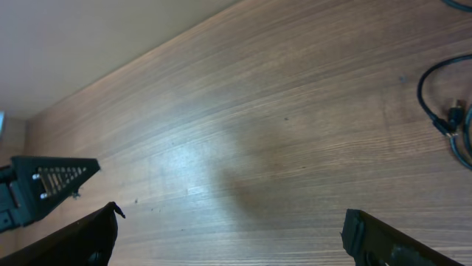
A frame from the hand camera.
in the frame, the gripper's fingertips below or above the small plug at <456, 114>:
Below.
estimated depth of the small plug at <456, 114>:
31.1 centimetres.
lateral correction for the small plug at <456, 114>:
Right.
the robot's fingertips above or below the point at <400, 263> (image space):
Above.
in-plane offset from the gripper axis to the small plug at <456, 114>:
Right by 29.1 centimetres / down by 3.6 centimetres.
